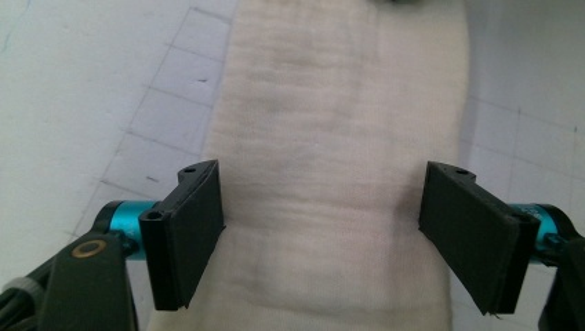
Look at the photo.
Question: dist the cloth at (331, 104) to pixel (511, 164)? [inches]
Answer: Around 3 in

Question: ok so pixel (171, 273) and pixel (540, 71), which one is further away from the camera in this shot
Answer: Pixel (540, 71)

Question: What distance is the cloth at (331, 104) from the camera at? [inches]
Answer: Around 5 in

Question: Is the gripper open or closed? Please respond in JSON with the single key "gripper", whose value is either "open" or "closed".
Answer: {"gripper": "open"}

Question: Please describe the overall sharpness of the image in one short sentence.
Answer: The image is somewhat soft and grainy, with limited fine detail.

Question: Where along the depth axis is pixel (2, 130), counting from the camera? [inches]
Answer: Around 4 in

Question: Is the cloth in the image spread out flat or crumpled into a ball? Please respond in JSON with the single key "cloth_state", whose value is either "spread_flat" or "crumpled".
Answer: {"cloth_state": "spread_flat"}

